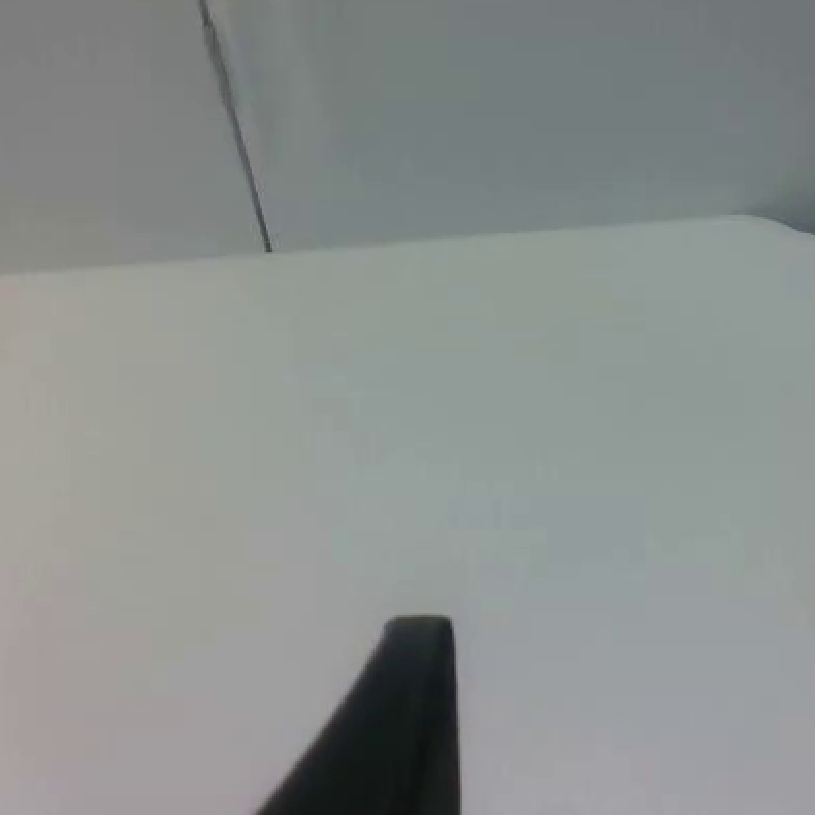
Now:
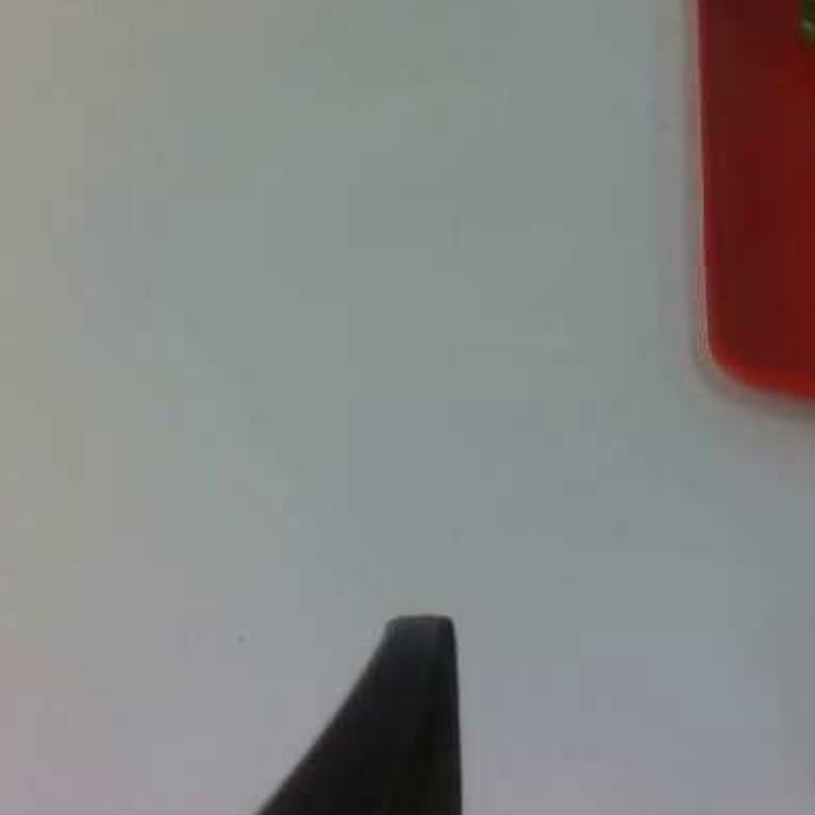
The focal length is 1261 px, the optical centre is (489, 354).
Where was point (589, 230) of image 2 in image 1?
[776, 693]
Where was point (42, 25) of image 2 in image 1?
[218, 340]
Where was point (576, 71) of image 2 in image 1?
[773, 469]
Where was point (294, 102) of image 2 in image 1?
[464, 470]
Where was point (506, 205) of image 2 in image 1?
[684, 644]
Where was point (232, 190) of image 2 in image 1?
[388, 580]
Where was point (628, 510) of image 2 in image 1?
out of view
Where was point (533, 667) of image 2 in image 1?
out of view
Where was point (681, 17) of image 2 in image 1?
out of view
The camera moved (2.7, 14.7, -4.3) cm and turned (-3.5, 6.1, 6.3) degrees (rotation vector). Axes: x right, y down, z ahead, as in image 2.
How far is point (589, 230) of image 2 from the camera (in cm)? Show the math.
Match in image 1: (776, 693)
Lens distortion: small
Without the rotation = (776, 693) rotated by (3.5, -6.1, -6.3) degrees = (665, 581)
Disparity in y = 581 - 230 = 351 px
Pixels from centre = 581 - 354 = 227 px
Depth = (focal length × move down - pixels from centre × move ahead) / disparity = (1261 × 14.7 - 227 × (-4.3)) / 351 = (18536.7 - (-976.1)) / 351 = 19512.8 / 351 = 55.6 cm
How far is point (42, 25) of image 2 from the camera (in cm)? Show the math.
Match in image 1: (218, 340)
Lens distortion: small
Without the rotation = (218, 340) rotated by (3.5, -6.1, -6.3) degrees = (69, 300)
Disparity in y = 300 - 25 = 275 px
Pixels from centre = 300 - 354 = -54 px
Depth = (focal length × move down - pixels from centre × move ahead) / disparity = (1261 × 14.7 - (-54) × (-4.3)) / 275 = (18536.7 - 232.2) / 275 = 18304.5 / 275 = 66.6 cm
